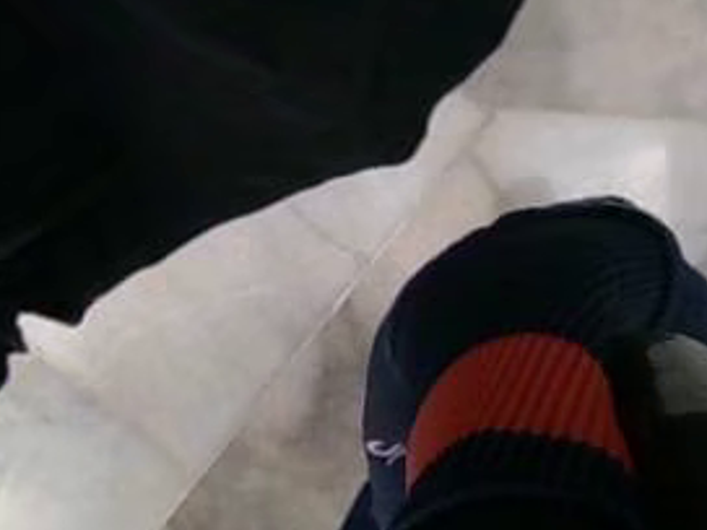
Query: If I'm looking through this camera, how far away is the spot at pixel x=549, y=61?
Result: Its depth is about 67.3 centimetres.
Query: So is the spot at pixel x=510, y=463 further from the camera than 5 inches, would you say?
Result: No
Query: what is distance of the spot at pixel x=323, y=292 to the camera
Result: It's 67.8 centimetres away.
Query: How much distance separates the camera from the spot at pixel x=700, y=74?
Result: It's 64.9 centimetres away.
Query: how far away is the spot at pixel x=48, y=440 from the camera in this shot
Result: 70.4 centimetres.
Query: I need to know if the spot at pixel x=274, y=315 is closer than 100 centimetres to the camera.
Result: Yes
